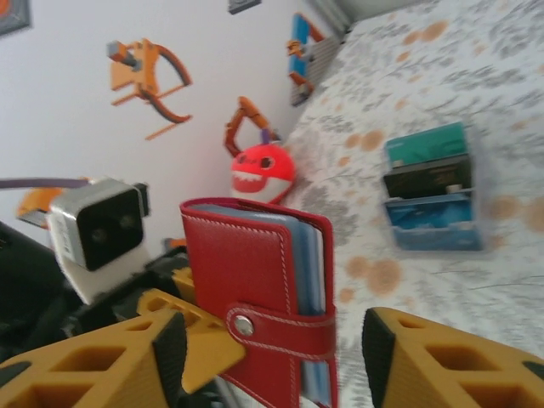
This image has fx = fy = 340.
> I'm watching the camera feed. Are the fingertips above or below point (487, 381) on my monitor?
Above.
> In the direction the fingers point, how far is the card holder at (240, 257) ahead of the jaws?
About 5.3 centimetres.
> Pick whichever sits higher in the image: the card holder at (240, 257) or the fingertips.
The card holder at (240, 257).
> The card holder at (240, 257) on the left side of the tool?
Yes.
